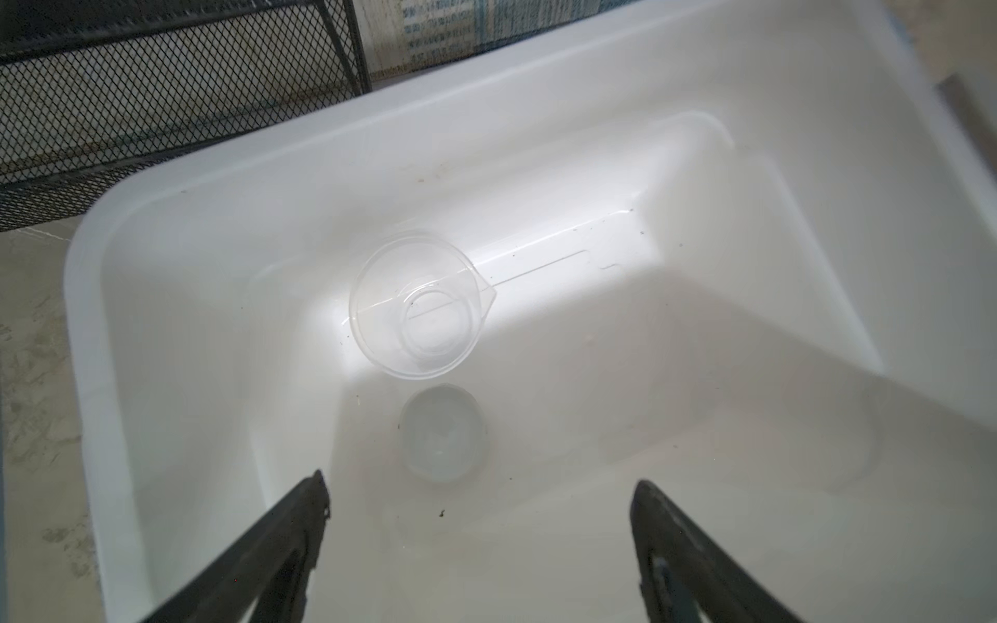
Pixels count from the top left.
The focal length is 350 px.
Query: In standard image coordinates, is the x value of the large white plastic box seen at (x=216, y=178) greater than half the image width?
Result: No
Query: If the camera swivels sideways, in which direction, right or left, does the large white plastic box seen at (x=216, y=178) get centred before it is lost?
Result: Left
